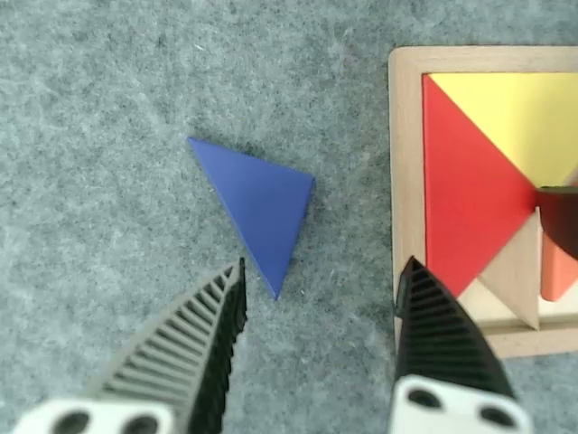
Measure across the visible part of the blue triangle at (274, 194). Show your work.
Actual size ≈ 3.3 cm
Endpoints: (232, 218), (311, 175)
Size in the image = √((311 − 232)² + (218 − 175)²) = 90 px
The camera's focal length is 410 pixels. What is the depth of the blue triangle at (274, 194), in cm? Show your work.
Depth = focal length × actual size ÷ size in the image = 410 × 3.3 ÷ 90 = 15.0 cm
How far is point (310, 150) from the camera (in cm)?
15.9
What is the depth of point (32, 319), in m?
0.148
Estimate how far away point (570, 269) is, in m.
0.163
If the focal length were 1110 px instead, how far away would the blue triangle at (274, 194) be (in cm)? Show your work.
Depth = focal length × actual size ÷ size in the image = 1110 × 3.3 ÷ 90 = 40.7 cm
